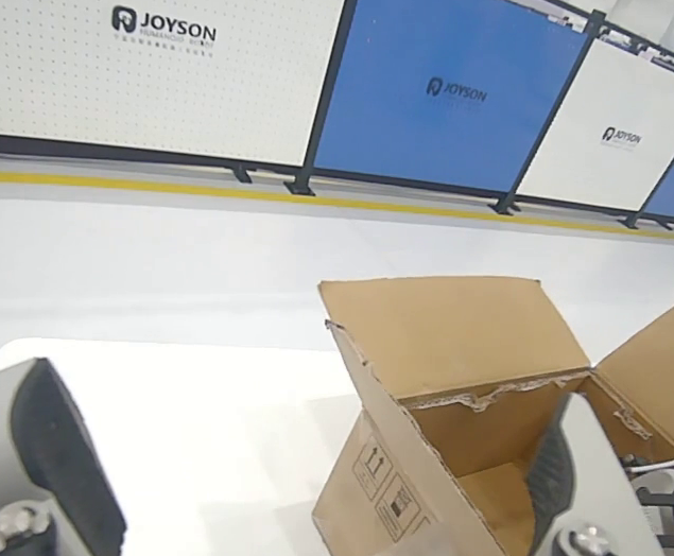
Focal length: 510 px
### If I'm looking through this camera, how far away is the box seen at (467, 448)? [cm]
51.4 cm.

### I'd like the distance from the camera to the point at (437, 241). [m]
About 2.732 m from the camera.

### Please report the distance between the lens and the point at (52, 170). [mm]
About 2193 mm.

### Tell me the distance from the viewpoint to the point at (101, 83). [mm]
I'd estimate 2132 mm.

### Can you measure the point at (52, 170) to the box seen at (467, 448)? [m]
About 2.251 m.

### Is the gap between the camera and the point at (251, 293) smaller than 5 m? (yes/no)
Yes.

